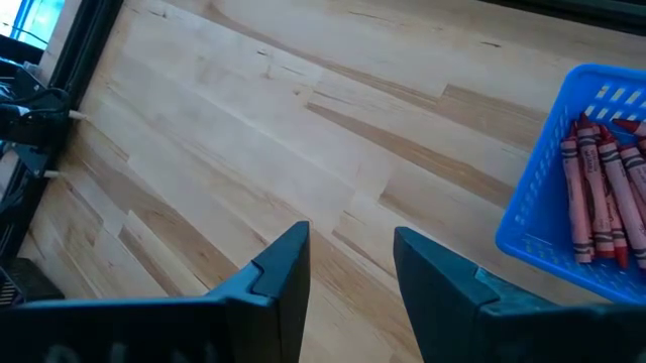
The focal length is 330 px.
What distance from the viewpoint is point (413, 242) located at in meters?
0.09

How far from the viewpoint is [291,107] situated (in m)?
0.34

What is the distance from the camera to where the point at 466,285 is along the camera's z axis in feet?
0.22

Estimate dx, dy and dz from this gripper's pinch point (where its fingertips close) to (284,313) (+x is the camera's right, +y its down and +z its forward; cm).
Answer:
(-2.0, 0.8, -4.3)

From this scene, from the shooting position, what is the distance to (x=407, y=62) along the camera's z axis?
285 millimetres

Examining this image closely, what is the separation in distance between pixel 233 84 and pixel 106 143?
0.25 m

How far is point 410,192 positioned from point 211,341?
0.25 metres

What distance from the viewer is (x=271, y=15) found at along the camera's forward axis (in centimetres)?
36.4

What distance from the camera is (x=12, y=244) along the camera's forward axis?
1.814 feet

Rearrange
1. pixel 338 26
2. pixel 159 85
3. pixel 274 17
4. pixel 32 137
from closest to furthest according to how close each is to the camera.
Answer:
pixel 338 26 < pixel 274 17 < pixel 159 85 < pixel 32 137

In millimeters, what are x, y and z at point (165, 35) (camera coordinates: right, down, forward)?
(-225, -199, 447)

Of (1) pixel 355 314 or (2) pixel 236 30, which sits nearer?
(1) pixel 355 314

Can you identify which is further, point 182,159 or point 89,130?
point 89,130

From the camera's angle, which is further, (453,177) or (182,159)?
(182,159)

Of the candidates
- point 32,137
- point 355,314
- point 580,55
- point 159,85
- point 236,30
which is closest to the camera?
point 580,55

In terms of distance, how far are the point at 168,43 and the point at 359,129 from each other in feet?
1.04

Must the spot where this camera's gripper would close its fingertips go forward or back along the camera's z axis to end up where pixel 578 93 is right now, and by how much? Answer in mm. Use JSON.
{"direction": "forward", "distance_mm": 83}

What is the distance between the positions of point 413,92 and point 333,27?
0.364 feet

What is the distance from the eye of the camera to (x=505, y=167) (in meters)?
0.24

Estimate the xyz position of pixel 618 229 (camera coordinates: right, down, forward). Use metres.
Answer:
(0.174, 0.029, 0.195)

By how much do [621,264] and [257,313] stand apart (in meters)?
0.24

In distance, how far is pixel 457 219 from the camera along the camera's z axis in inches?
9.93

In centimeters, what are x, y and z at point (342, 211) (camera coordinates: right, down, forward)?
(1.2, 2.7, 29.7)

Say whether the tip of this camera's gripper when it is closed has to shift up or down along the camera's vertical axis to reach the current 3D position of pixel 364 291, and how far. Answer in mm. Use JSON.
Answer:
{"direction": "down", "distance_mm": 76}

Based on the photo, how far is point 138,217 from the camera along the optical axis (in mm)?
426

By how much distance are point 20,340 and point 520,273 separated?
10.28 inches

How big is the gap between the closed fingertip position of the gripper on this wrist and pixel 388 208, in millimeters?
174
